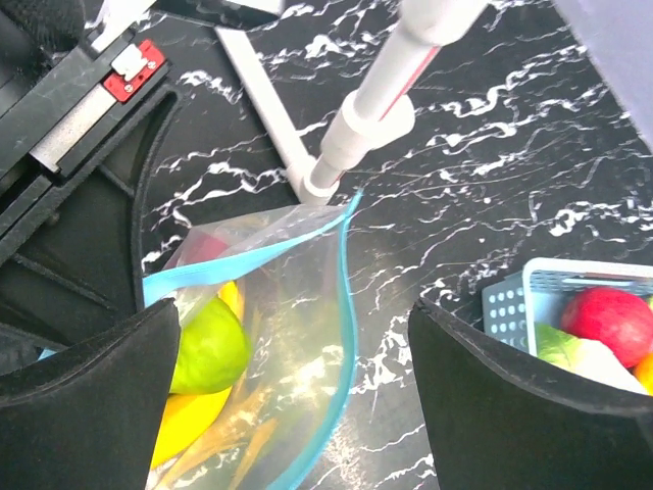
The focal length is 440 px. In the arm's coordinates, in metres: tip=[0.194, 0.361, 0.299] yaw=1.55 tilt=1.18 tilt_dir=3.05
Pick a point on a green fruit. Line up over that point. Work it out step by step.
Green fruit: pixel (215, 349)
Spot straight below the gripper: (252, 348)
Gap right in the image ≈ -0.025 m
Gap up in the image ≈ -0.003 m
Image right, in the arm's axes = (cos(yaw), sin(yaw)) = (cos(1.55), sin(1.55)) = (0.021, 1.000)
Image up, in the arm's axes = (-sin(yaw), cos(yaw)) = (-1.000, 0.021)
Move = gap right * image right + gap up * image up = -0.025 * (0.021, 1.000) + (-0.003) * (-1.000, 0.021) = (0.002, -0.025) m
Goal = tip + move = (0.194, 0.361) + (0.002, -0.025) = (0.196, 0.336) m
Distance to move = sqrt(0.002^2 + (-0.025)^2) = 0.025 m
Lined up before moving (within 0.02 m)? 0.025 >= 0.02, so no
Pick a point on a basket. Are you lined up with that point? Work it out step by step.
Basket: pixel (524, 301)
Spot straight below the gripper: (252, 348)
Gap right in the image ≈ 0.240 m
Gap up in the image ≈ 0.043 m
Image right, in the arm's axes = (cos(yaw), sin(yaw)) = (cos(1.55), sin(1.55)) = (0.021, 1.000)
Image up, in the arm's axes = (-sin(yaw), cos(yaw)) = (-1.000, 0.021)
Move = gap right * image right + gap up * image up = 0.240 * (0.021, 1.000) + 0.043 * (-1.000, 0.021) = (-0.038, 0.241) m
Goal = tip + move = (0.194, 0.361) + (-0.038, 0.241) = (0.156, 0.602) m
Distance to move = sqrt((-0.038)^2 + 0.241^2) = 0.244 m
Lined up (within 0.02 m)? 0.244 >= 0.02, so no
